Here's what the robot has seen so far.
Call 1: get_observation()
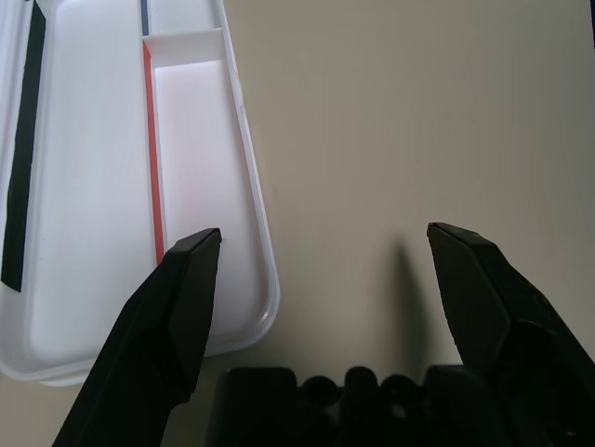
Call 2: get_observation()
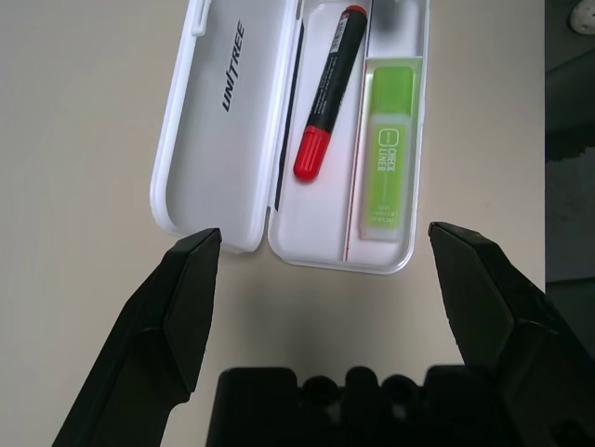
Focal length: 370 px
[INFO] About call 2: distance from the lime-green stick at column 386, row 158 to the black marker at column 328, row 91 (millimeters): 59
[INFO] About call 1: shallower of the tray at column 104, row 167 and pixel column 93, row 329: pixel column 93, row 329
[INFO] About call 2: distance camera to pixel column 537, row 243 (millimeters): 205
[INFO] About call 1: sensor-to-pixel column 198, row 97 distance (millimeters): 168
